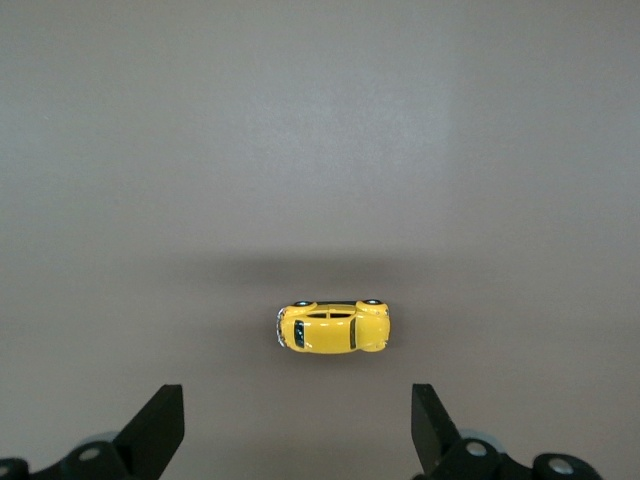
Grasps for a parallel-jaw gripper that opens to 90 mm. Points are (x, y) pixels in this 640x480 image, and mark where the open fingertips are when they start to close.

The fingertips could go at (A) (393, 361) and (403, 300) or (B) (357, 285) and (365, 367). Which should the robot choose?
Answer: B

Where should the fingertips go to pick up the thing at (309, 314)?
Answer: [[327, 355], [328, 294]]

